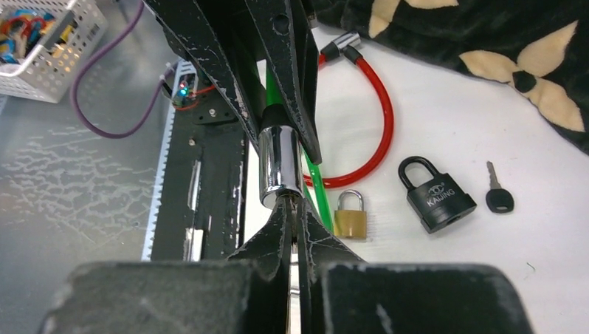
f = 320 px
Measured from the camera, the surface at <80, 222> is 0.443 metres away.
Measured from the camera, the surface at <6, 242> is 0.453 metres away.
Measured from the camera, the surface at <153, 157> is 0.467 metres away.
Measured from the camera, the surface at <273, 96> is 0.182 metres away.
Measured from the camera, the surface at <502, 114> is 0.393 metres away.
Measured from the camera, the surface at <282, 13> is 0.144 metres away.
